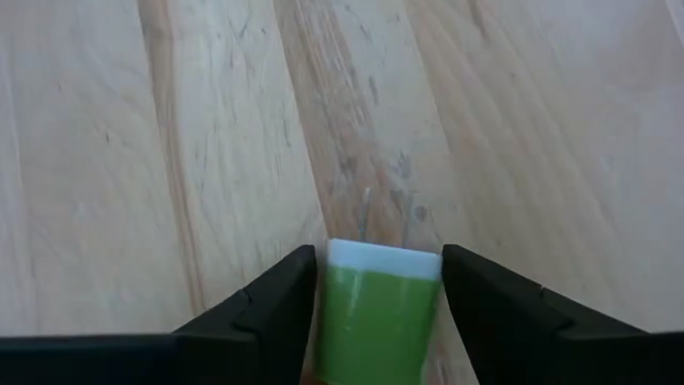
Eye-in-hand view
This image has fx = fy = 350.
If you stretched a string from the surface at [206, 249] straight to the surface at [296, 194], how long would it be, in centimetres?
3.3

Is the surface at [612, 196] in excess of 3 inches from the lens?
Yes

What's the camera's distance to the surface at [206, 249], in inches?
4.3

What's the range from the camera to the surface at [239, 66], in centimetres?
11.8

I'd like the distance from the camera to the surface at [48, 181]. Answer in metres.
0.111

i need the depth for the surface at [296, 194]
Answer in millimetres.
112

